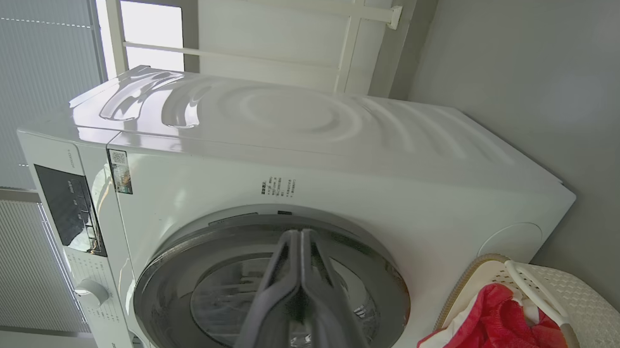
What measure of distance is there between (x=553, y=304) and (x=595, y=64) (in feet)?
1.244

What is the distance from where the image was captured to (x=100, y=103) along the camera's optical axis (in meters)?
0.492

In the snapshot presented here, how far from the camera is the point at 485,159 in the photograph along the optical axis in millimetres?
518

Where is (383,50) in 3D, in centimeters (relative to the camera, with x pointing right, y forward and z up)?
(26.3, 116.7, 45.0)

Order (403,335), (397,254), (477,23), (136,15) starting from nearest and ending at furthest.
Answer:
(397,254)
(403,335)
(477,23)
(136,15)

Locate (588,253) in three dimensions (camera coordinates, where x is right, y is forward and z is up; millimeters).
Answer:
(406, 464, -116)

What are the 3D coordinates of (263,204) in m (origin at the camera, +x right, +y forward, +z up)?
(-0.067, 0.439, -0.042)

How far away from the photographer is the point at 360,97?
746mm

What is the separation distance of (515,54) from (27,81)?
5.593ft

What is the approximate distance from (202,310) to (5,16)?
4.611 ft

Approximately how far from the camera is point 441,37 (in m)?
0.982

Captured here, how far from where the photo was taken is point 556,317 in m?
0.348

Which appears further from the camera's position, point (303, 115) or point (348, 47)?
point (348, 47)

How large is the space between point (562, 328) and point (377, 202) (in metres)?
0.245

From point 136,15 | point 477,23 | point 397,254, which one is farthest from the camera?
point 136,15

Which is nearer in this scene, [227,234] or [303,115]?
[227,234]

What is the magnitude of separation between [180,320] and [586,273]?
64.2 centimetres

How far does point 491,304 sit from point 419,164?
0.822 feet

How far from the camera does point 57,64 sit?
1.196 meters

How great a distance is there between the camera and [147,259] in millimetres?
475

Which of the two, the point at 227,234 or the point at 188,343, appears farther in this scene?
the point at 188,343

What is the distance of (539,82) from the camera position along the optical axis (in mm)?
604

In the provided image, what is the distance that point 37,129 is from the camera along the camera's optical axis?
396 millimetres
